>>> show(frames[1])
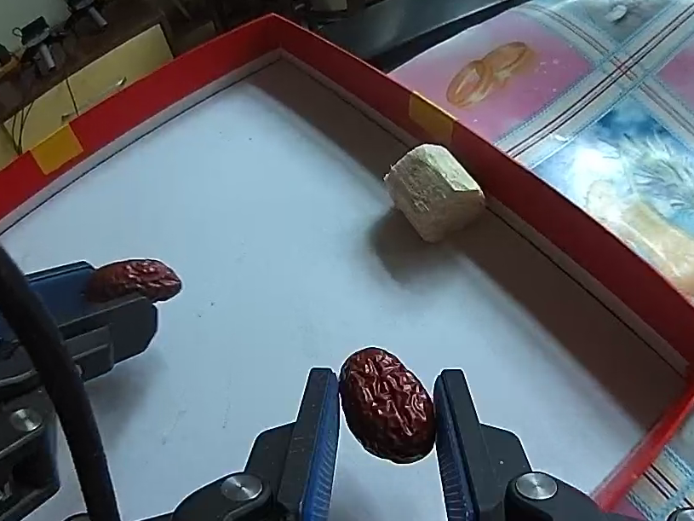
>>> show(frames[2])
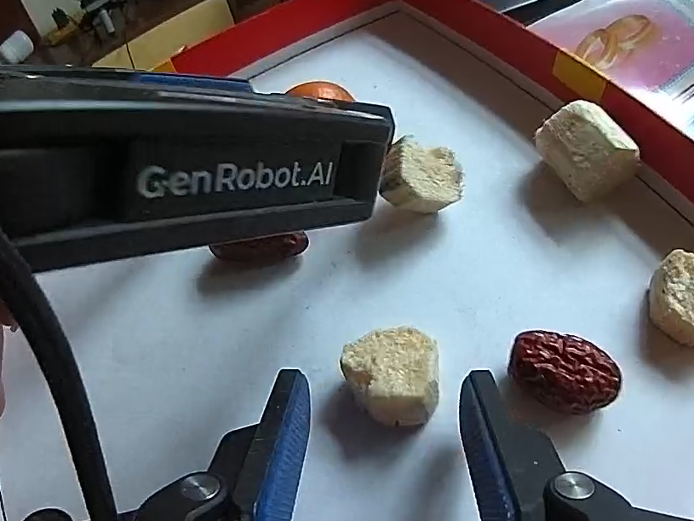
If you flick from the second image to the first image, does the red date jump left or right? left
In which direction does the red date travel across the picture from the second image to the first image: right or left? left
